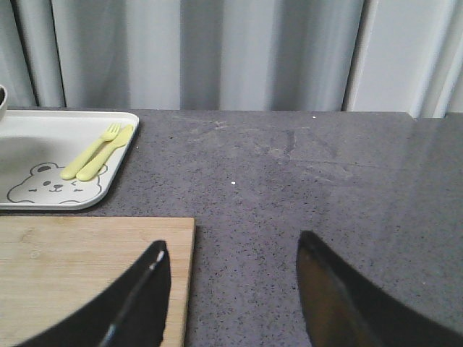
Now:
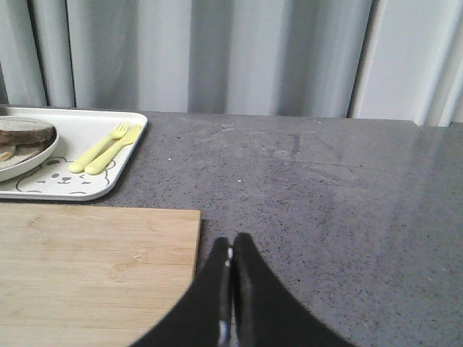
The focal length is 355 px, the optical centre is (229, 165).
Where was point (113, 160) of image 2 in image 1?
[105, 165]
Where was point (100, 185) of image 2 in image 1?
[92, 192]
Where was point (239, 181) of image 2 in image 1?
[233, 183]
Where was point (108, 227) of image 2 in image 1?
[101, 239]
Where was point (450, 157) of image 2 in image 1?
[444, 151]
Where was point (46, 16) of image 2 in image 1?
[31, 15]
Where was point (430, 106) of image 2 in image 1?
[424, 98]
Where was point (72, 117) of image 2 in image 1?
[62, 119]
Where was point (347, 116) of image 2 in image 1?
[342, 109]
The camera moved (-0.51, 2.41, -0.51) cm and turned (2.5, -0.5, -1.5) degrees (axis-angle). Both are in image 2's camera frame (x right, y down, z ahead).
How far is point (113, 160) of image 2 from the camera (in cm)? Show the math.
Same point in image 1: (105, 165)
Lens distortion: small
With the camera's turn undone = (105, 165) rotated by (-2.5, 0.5, 1.5) degrees = (108, 177)
Disparity in y = 177 - 160 = 17 px
Pixels from centre = 177 - 165 = 12 px
Depth = (focal length × move down - pixels from centre × move ahead) / disparity = (355 × 2.41 - 12 × (-0.51)) / 17 = (855.55 - (-6.12)) / 17 = 861.67 / 17 = 50.7 cm
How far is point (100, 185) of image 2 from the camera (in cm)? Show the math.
Same point in image 1: (92, 192)
Lens distortion: small
With the camera's turn undone = (92, 192) rotated by (-2.5, 0.5, 1.5) degrees = (94, 204)
Disparity in y = 204 - 185 = 19 px
Pixels from centre = 204 - 165 = 39 px
Depth = (focal length × move down - pixels from centre × move ahead) / disparity = (355 × 2.41 - 39 × (-0.51)) / 19 = (855.55 - (-19.89)) / 19 = 875.44 / 19 = 46.1 cm
